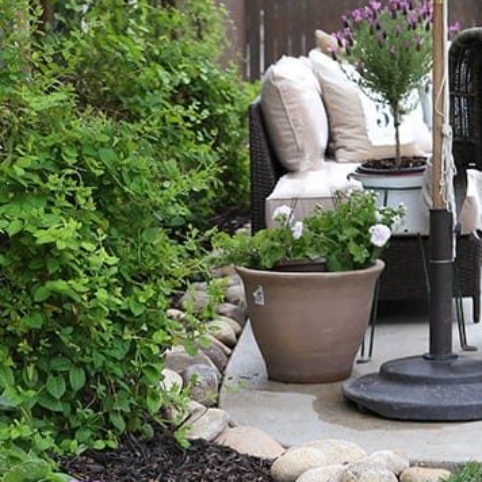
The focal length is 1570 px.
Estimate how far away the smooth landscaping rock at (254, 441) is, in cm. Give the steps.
Edge pixels: (222, 432), (282, 452)
Real span ≈ 20.0 cm
Span in the image = sqrt((282 - 222)^2 + (452 - 432)^2) = 63 px
Distance = focal length * real span / span in the image = 1570 * 20.0 / 63 = 498.4 cm
